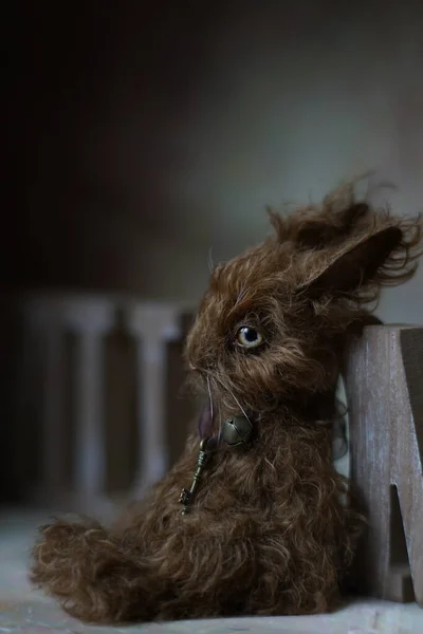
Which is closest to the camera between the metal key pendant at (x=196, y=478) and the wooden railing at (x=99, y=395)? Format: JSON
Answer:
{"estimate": "metal key pendant"}
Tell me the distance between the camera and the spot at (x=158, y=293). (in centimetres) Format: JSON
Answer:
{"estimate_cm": 77.2}
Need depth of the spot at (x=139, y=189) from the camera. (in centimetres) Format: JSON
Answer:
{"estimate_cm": 77.5}
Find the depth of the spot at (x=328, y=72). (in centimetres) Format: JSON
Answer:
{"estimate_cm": 70.5}
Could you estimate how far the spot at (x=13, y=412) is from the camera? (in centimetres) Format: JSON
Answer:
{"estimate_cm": 74.6}
